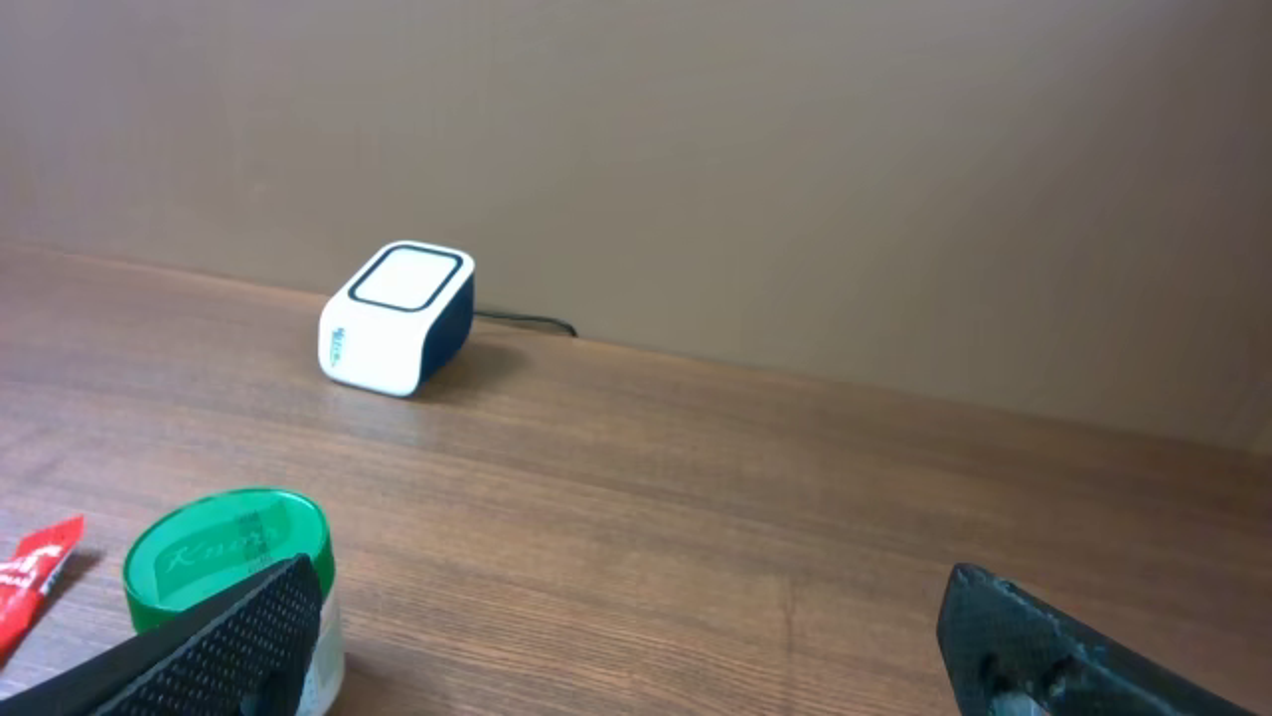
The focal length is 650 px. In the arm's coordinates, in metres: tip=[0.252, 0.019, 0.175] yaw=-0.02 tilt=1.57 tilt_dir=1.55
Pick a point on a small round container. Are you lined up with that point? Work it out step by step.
Small round container: pixel (253, 526)
Going straight down, the gripper lands: below the image
Error right in the image ≈ -0.128 m
Error up in the image ≈ 0.117 m
Image right, in the arm's axes = (cos(yaw), sin(yaw)) = (cos(-0.02), sin(-0.02)) = (1.000, -0.020)
Image up, in the arm's axes = (-sin(yaw), cos(yaw)) = (0.020, 1.000)
Move = error right × image right + error up × image up = -0.128 × (1.000, -0.020) + 0.117 × (0.020, 1.000) = (-0.126, 0.120) m
Goal = tip + move = (0.252, 0.019) + (-0.126, 0.120) = (0.126, 0.139) m
Distance to move = √((-0.126)² + 0.120²) = 0.174 m
Lined up (within 0.02 m)? 0.174 ≥ 0.02, so no
